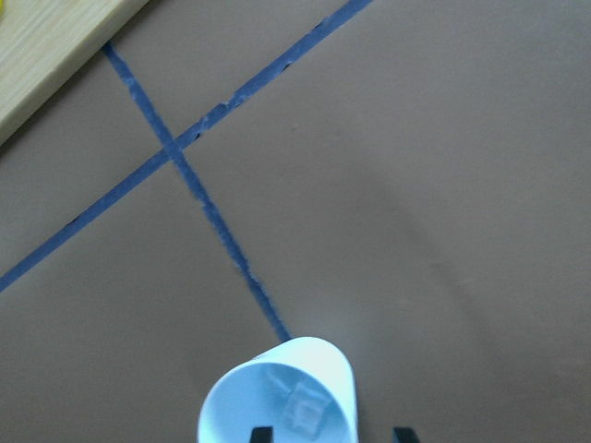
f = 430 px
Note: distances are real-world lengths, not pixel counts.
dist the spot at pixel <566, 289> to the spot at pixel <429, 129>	4.8 in
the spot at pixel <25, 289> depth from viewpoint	13.0 in
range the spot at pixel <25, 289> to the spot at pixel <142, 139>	6.0 in
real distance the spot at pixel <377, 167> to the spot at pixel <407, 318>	3.8 in
